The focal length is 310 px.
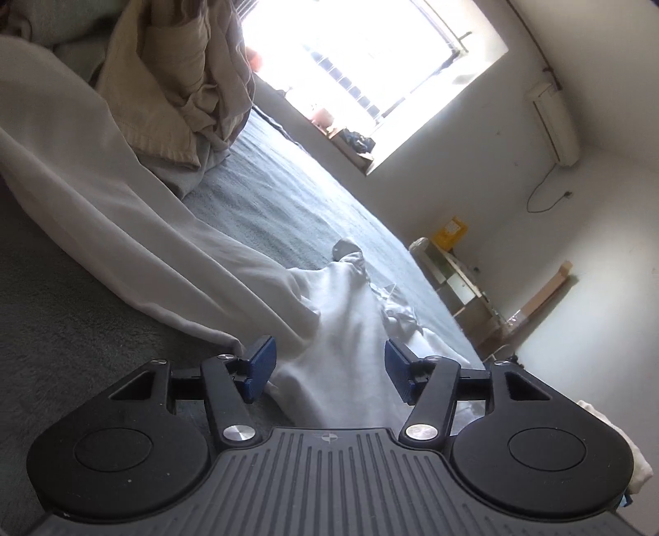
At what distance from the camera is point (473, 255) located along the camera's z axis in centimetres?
248.8

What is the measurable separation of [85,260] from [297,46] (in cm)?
280.1

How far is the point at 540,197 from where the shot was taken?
2244 millimetres

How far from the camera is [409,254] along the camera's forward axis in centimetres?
159.0

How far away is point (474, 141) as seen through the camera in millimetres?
2064

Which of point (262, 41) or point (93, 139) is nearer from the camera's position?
point (93, 139)

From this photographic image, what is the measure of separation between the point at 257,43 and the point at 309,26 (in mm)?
471

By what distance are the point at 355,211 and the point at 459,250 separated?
1571mm

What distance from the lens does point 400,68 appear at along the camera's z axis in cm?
234.0

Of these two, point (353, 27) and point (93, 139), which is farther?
point (353, 27)

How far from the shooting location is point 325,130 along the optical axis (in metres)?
2.288

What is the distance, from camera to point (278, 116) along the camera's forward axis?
187.4 cm

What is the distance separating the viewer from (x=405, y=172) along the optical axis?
7.061 ft

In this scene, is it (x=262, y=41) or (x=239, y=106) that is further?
(x=262, y=41)

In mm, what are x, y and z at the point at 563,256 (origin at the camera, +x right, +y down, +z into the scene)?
(1743, -116, 1832)

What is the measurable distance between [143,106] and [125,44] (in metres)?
0.077

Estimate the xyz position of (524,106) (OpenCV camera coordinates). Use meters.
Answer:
(1.604, -1.371, 1.921)

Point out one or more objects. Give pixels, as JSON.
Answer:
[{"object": "long cream garment", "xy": [124, 230]}, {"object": "grey bed", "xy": [288, 206]}, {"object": "crumpled white shirt", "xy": [342, 313]}]
